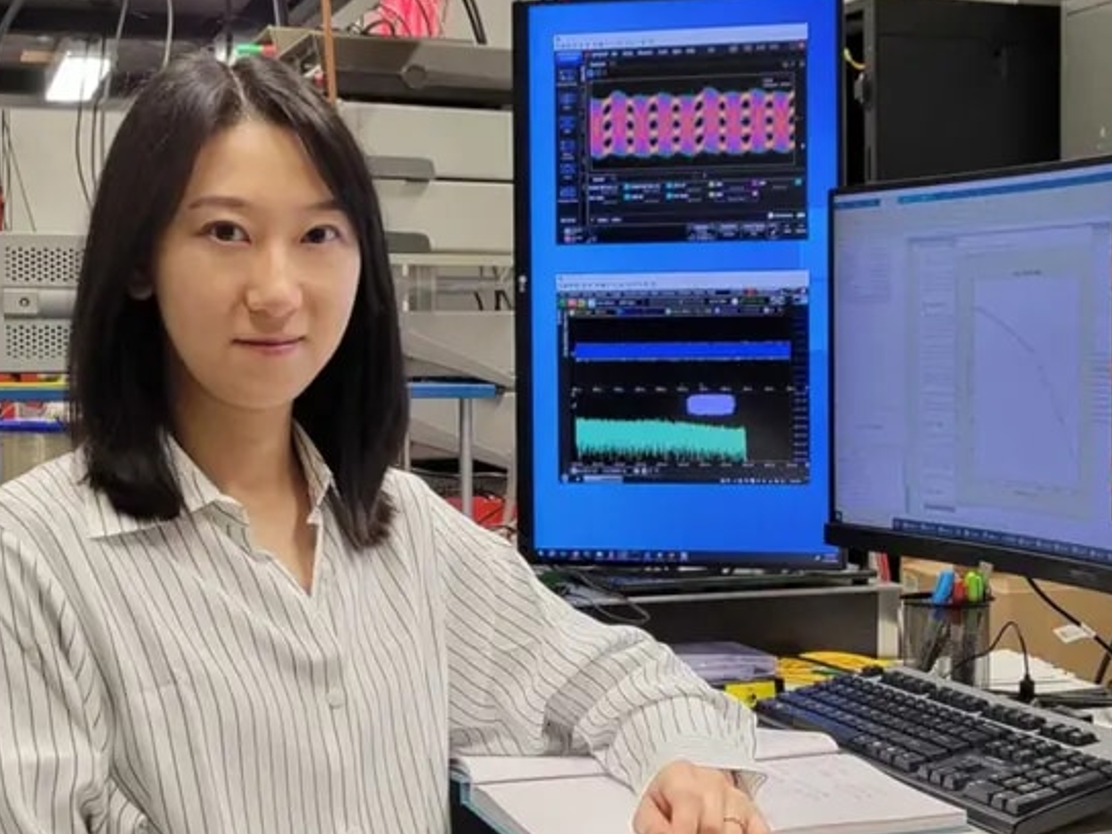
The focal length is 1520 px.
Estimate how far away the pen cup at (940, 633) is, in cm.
147.2
